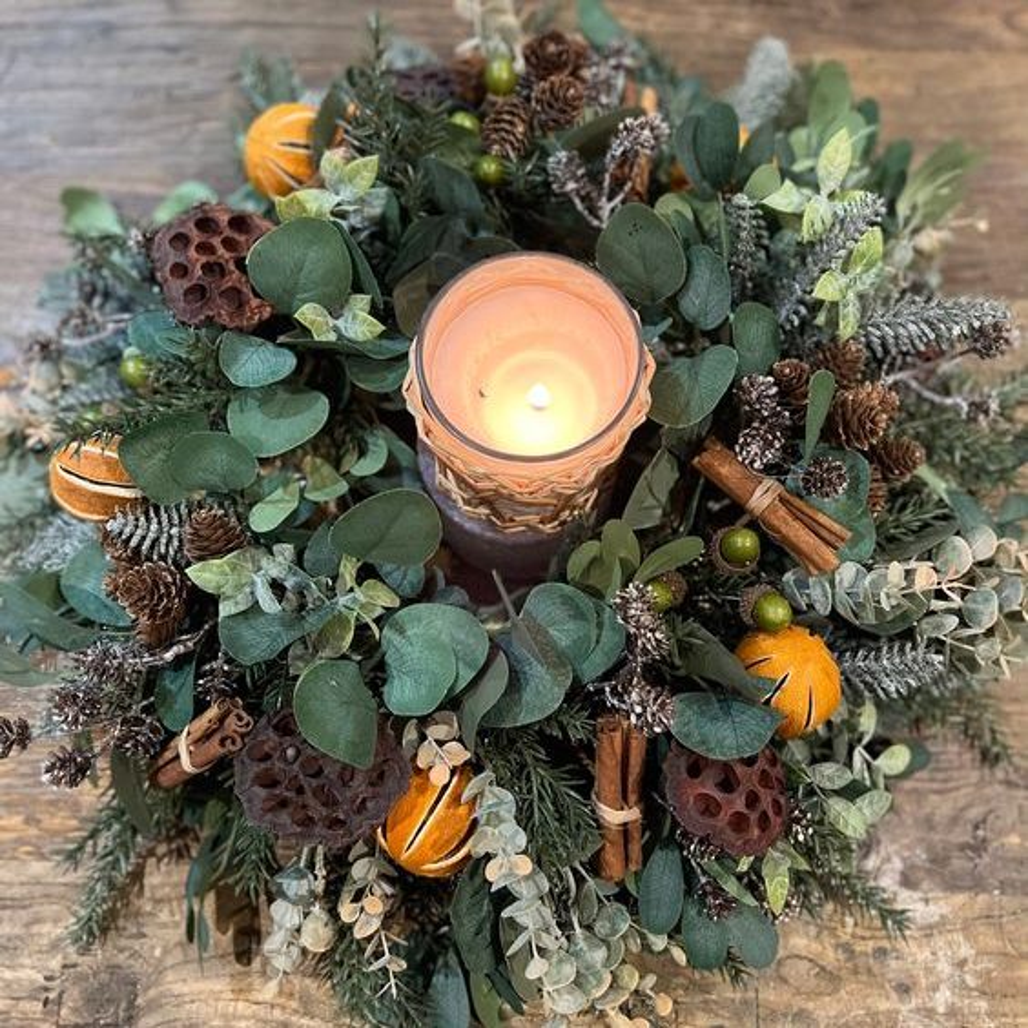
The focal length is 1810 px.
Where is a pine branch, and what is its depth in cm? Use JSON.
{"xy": [937, 328], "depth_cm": 83.5}
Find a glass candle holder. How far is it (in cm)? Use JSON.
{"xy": [524, 400], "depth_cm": 84.7}
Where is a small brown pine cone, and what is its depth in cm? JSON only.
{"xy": [150, 598], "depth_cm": 79.4}
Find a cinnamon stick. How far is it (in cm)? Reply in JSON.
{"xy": [779, 513], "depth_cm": 81.6}
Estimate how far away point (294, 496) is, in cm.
83.0
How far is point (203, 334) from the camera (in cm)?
83.3
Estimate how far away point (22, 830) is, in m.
0.896
